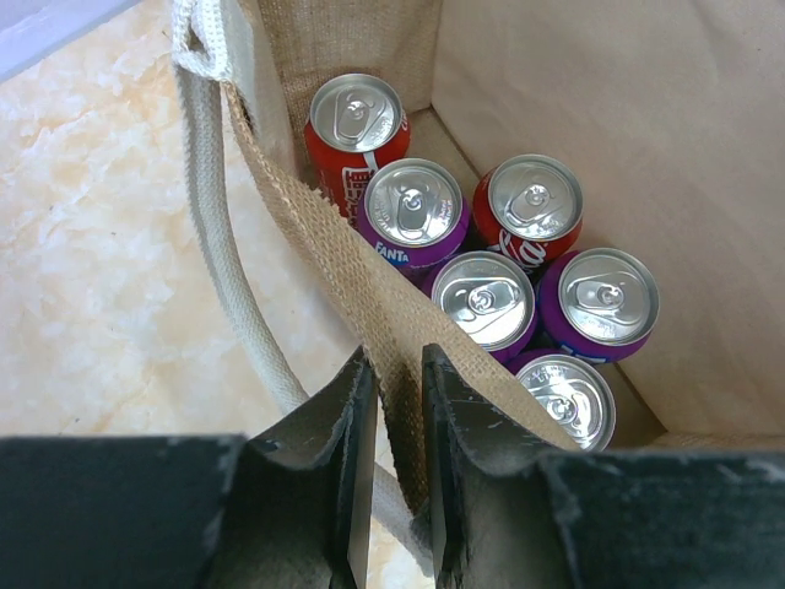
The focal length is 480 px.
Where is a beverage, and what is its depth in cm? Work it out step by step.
Position in the image: (597, 297)
Opposite edges: (539, 305), (658, 305)
Size in pixels = 658 - 539 = 119 px
True size: about 6.2 cm
Distance = focal length * true size / size in pixels = 480 * 6.2 / 119 = 25.0 cm
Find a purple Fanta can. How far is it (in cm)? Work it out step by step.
Position in the image: (415, 214)
Opposite edges: (375, 175), (452, 252)
Size in pixels = sqrt((452 - 375)^2 + (252 - 175)^2) = 109 px
True size: about 6.1 cm
Distance = focal length * true size / size in pixels = 480 * 6.1 / 109 = 26.9 cm
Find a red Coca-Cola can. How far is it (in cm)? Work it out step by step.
Position in the image: (358, 131)
Opposite edges: (320, 183), (387, 85)
Size in pixels = sqrt((387 - 320)^2 + (183 - 85)^2) = 119 px
True size: about 7.1 cm
Distance = focal length * true size / size in pixels = 480 * 7.1 / 119 = 28.6 cm
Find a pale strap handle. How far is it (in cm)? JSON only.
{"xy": [200, 68], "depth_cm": 12.7}
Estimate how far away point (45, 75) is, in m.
0.42
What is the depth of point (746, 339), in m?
0.25
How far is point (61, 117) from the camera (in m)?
0.41
